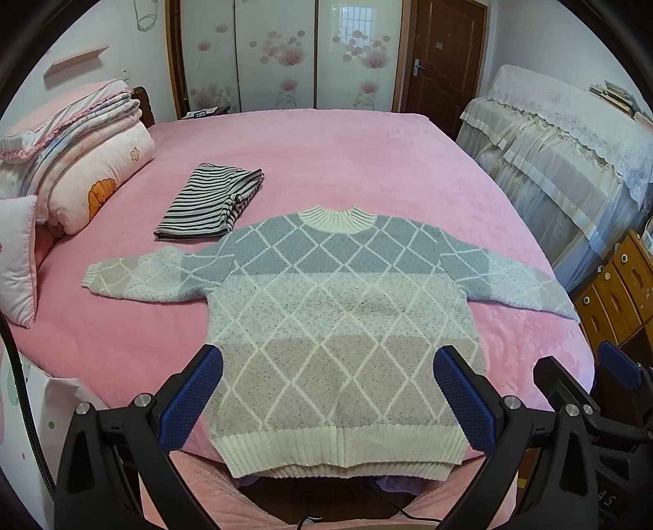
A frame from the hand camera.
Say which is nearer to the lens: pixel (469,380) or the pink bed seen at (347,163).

Pixel (469,380), it seems.

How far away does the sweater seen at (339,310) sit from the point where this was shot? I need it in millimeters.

About 387 mm.

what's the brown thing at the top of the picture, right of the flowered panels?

a door

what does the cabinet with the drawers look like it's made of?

The drawer cabinet looks like it's made of wood.

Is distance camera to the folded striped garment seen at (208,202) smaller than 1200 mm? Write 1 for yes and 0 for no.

1

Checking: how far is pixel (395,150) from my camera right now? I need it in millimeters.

Roughly 857 mm from the viewpoint.

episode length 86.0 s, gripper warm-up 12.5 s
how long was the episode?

The episode was 86.0 s long.

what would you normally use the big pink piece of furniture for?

sleeping or lying down

